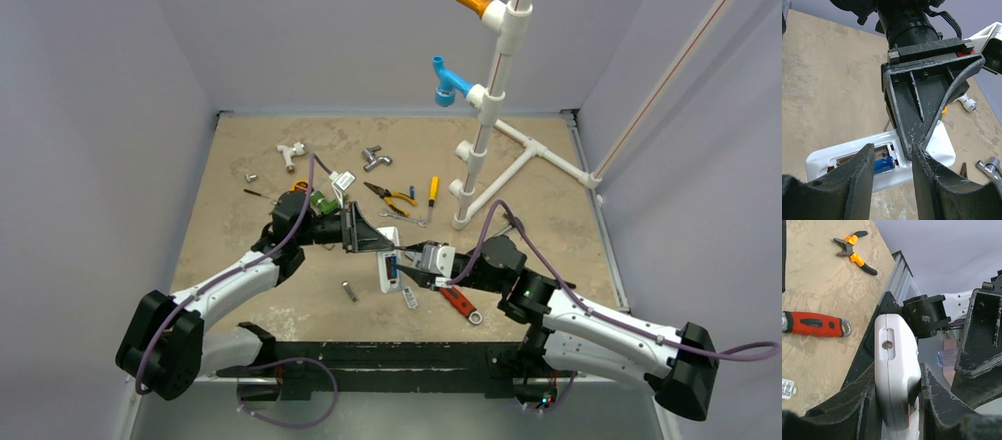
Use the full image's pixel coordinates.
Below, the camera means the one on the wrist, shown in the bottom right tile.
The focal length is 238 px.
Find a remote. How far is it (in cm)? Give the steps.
Pixel: (897, 358)
Endpoints: (876, 386), (920, 384)
Apparent size = sqrt((920 - 876)**2 + (386 - 384)**2) = 44 px
Real size ~ 2.1 cm
Depth = focal length * real size / apparent size = 238 * 2.1 / 44 = 11.4 cm
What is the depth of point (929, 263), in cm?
76.5
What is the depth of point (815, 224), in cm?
42.0
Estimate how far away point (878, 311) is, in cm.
55.1
